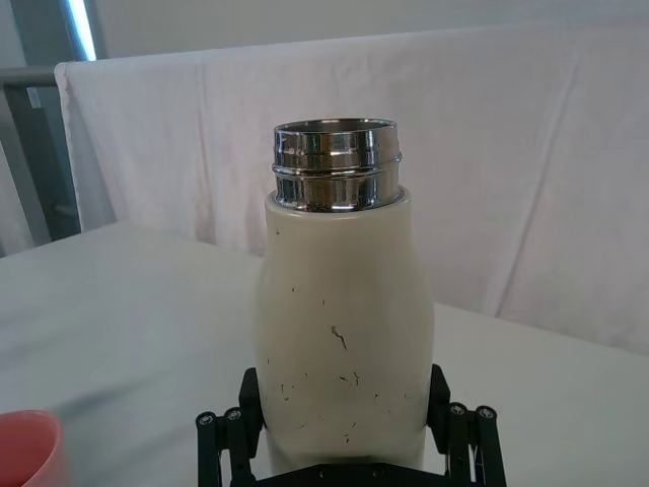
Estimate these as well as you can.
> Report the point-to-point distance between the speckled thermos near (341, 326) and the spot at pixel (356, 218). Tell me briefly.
1.4 inches
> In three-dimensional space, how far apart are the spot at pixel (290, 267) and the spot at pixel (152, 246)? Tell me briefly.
Best guess: 25.0 inches.
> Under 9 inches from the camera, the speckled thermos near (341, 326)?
yes
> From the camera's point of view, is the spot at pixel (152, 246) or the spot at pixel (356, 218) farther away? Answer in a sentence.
I'd go with the spot at pixel (152, 246).
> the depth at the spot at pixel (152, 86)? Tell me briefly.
28.1 inches or so.
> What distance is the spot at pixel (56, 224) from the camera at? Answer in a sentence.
It's 44.3 inches away.
